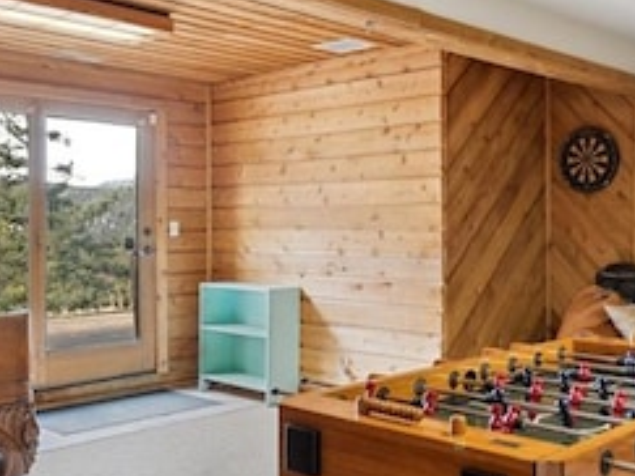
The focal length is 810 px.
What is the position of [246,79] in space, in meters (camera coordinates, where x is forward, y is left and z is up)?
(6.34, 0.49, 1.20)

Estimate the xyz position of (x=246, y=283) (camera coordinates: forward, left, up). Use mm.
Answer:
(6180, 488, -344)

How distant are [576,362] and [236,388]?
159 inches

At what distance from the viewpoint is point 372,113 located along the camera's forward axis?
5337 mm

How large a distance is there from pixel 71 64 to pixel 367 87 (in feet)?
6.74

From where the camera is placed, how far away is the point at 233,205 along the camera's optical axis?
648 cm

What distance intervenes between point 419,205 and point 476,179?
1.40ft

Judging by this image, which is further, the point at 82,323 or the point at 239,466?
the point at 82,323

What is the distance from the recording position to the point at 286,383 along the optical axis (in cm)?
573

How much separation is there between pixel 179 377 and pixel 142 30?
9.41 ft

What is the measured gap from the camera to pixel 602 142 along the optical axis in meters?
5.28

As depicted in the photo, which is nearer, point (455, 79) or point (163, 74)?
point (455, 79)

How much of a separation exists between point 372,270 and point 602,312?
1.56m

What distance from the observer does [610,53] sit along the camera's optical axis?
459cm

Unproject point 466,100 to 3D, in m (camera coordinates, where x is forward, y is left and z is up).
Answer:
(4.98, -0.95, 0.86)

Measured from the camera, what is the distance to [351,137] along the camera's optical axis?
5.51 metres

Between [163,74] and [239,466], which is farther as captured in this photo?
[163,74]

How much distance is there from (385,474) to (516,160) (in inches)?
165

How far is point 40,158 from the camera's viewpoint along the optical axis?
582cm

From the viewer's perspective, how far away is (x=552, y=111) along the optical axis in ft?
18.3

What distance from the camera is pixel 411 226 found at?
5.05 metres
